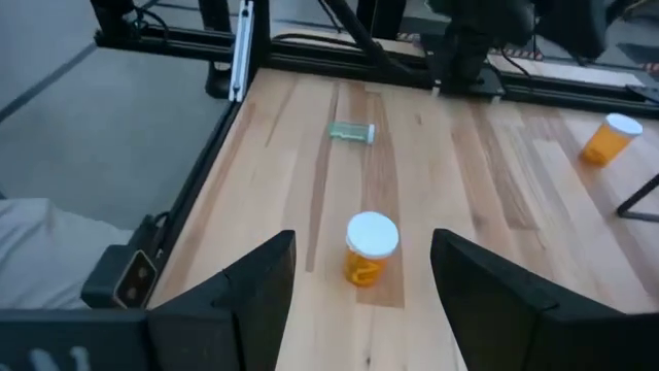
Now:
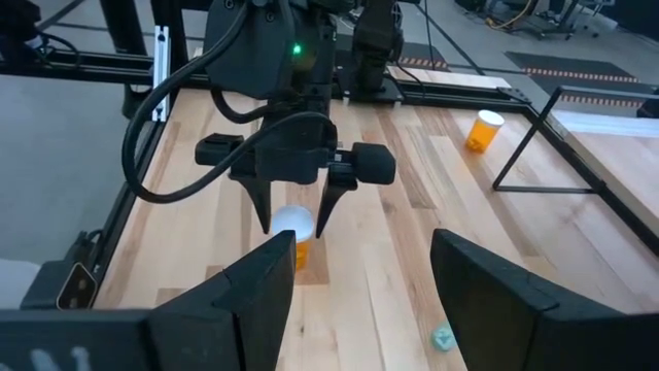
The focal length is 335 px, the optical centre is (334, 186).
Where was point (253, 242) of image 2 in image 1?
[320, 247]
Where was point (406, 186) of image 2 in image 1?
[501, 198]
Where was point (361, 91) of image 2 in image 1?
[454, 81]
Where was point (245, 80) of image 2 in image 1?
moved
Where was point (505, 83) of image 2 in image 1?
[636, 81]
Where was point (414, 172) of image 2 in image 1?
[513, 182]
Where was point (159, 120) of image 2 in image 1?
[235, 99]
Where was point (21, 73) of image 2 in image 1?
[116, 47]
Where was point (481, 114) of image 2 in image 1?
[609, 119]
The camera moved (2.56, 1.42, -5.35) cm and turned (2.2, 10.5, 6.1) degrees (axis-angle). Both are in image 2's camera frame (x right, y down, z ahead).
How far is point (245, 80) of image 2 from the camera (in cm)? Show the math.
Match in image 1: it moved, so can't triangulate
Depth by eye ≈ 21.1 cm
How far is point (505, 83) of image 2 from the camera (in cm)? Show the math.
Match in image 1: (636, 81)
Lens distortion: small
Without the rotation = (636, 81) rotated by (-2.2, -10.5, -6.1) degrees = (527, 83)
Parallax in x = 527 - 505 = 22 px
Pixels from centre = 527 - 334 = 193 px
Depth = (focal length × move right - pixels from centre × move ahead) / parallax = (335 × 2.56 - 193 × (-5.35)) / 22 = (857.6 - (-1032.55)) / 22 = 1890.15 / 22 = 85.9 cm
